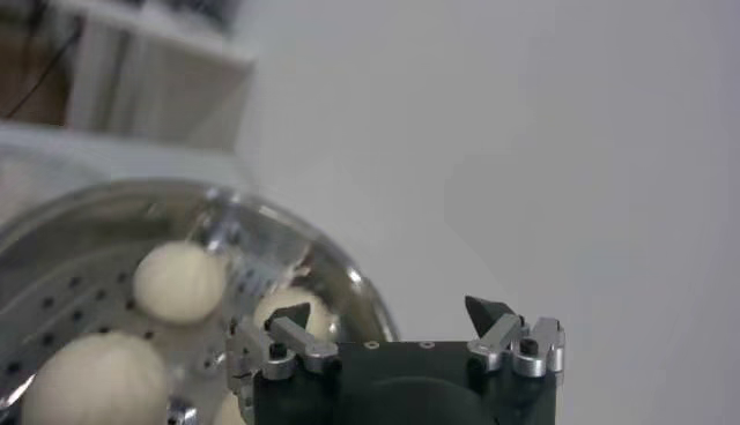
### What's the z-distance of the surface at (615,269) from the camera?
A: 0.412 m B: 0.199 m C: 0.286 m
A

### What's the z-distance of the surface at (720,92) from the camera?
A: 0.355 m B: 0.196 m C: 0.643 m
A

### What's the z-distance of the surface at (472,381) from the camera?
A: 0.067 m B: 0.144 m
B

